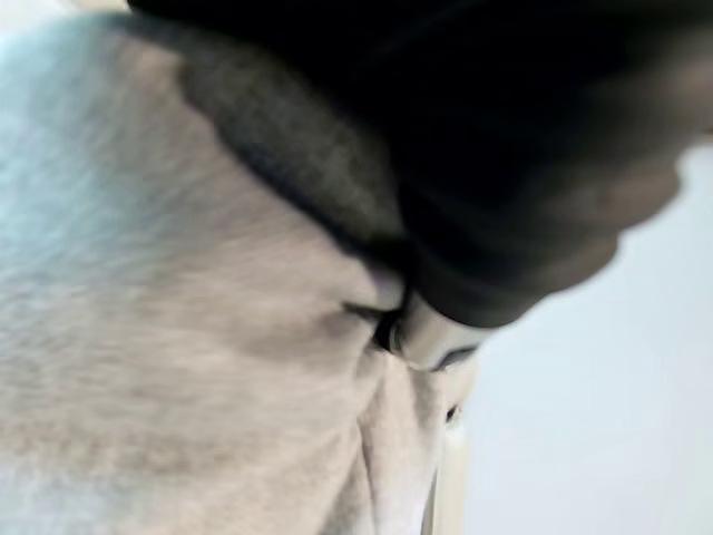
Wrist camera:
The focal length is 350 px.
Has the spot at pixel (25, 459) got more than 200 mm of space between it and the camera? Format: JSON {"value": false}
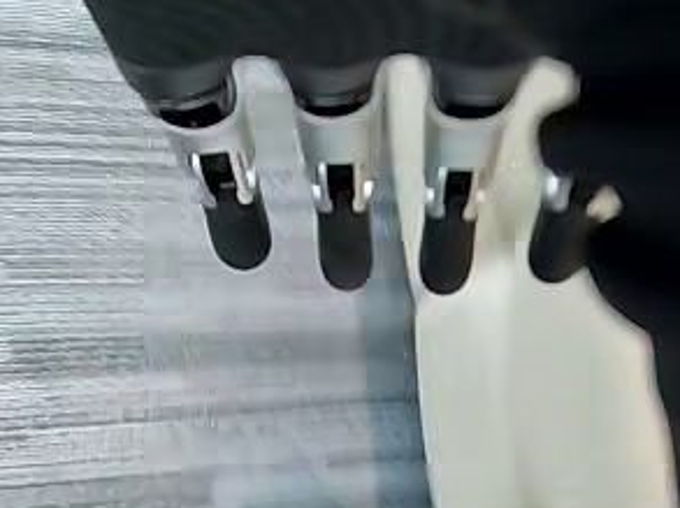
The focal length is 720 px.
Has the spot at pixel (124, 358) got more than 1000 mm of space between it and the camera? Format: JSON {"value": false}
